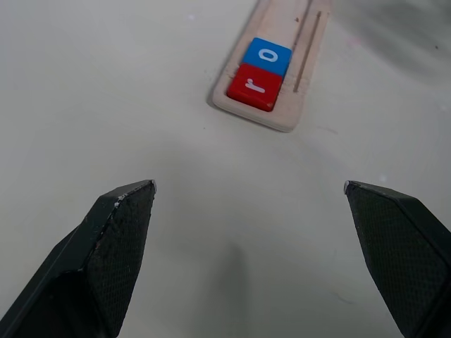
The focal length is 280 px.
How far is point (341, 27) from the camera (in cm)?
23.5
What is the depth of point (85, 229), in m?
0.065
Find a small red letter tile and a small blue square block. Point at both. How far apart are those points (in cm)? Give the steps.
Small red letter tile: pixel (254, 87), depth ≈ 18.7 cm
Small blue square block: pixel (266, 55), depth ≈ 20.1 cm
Difference in the image plane ≈ 3.0 cm
Depth difference = 20.1 − 18.7 = 1.4 cm
Total distance = √(difference in the image plane² + depth difference²) = √(3.0² + 1.4²) = 3.3 cm
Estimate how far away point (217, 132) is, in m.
0.174
